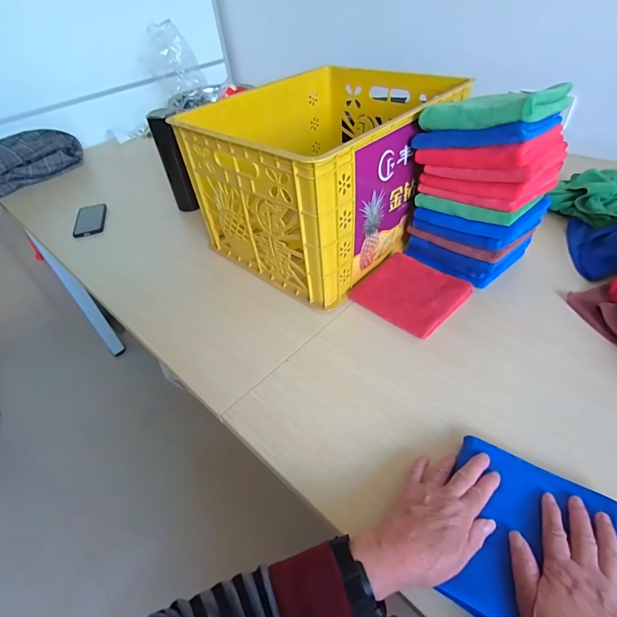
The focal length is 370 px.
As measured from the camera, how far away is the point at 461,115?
55.1cm

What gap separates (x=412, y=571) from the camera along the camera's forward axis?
0.34m

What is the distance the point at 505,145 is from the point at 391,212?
21.3cm

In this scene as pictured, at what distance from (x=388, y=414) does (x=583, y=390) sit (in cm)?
29.1

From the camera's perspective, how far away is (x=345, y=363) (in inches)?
23.05

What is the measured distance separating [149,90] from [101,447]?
1.81 m

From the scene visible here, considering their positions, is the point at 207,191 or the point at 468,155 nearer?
the point at 468,155

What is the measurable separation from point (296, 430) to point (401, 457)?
0.14m

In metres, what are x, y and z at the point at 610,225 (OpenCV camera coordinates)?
(0.635, -0.175, 0.769)

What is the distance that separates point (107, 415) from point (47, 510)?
0.54m

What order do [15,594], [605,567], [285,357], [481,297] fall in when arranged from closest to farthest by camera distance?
[605,567], [285,357], [481,297], [15,594]

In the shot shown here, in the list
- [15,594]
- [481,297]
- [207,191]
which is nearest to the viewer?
[481,297]

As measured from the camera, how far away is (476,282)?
689 millimetres

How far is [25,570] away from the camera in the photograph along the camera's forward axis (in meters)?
1.80

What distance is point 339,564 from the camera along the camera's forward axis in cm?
33.3

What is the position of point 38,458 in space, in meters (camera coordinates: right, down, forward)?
(-1.393, 0.772, 1.889)

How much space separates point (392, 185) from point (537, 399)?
414mm

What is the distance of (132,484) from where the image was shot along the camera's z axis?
81.48 inches

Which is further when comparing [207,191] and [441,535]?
[207,191]

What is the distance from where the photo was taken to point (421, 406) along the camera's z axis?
518 mm

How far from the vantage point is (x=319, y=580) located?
0.33 meters

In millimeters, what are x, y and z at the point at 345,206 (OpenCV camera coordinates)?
(58, -161, 577)

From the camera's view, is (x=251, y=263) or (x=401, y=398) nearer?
(x=401, y=398)
